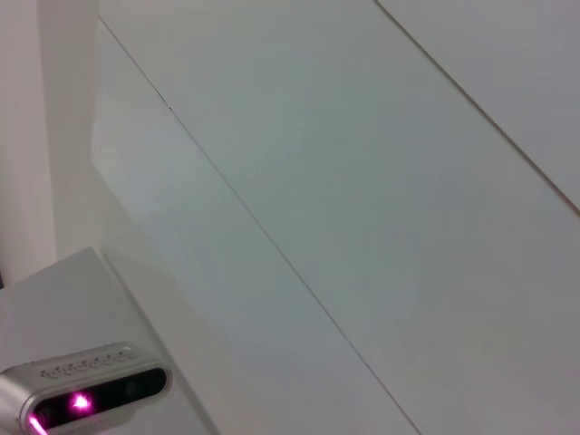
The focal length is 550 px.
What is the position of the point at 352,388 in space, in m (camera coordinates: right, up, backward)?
(0.079, -0.235, -0.769)

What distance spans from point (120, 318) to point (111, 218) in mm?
287

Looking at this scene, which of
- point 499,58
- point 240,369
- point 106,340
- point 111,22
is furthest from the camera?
point 106,340

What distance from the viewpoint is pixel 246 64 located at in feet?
2.17

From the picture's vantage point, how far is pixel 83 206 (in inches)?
58.80

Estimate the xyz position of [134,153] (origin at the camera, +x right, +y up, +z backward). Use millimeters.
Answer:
(-296, 121, -1010)

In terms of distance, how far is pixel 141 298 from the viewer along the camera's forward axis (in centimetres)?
144.2

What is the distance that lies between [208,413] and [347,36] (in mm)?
1079

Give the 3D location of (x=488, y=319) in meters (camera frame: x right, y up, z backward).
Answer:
(0.188, -0.098, -0.543)

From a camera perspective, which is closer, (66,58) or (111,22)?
(111,22)

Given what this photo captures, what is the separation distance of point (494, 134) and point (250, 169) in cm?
36.8

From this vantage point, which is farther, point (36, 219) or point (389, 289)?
point (36, 219)

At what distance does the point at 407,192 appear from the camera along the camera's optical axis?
0.55 meters

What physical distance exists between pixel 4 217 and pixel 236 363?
1834mm

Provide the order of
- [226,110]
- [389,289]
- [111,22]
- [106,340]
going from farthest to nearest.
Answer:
[106,340]
[111,22]
[226,110]
[389,289]

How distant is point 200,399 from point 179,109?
2.675 ft

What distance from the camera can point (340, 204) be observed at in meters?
0.64

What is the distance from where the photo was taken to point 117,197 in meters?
1.16

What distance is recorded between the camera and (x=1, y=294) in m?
1.46

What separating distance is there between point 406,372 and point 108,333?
1016 mm

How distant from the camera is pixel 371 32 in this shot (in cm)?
50.9

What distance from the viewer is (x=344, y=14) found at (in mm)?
524
